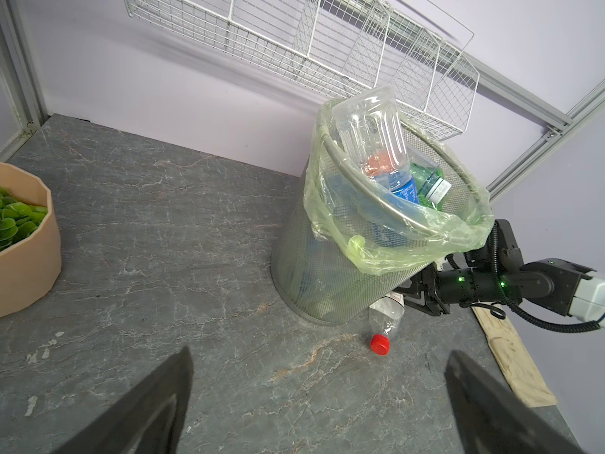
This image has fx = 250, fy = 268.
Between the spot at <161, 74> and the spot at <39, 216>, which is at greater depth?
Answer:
The spot at <161, 74>.
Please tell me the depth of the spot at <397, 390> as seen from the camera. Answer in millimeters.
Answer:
444 mm.
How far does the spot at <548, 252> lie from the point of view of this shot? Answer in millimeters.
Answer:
673 mm.
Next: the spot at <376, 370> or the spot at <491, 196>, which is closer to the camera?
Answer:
The spot at <376, 370>.
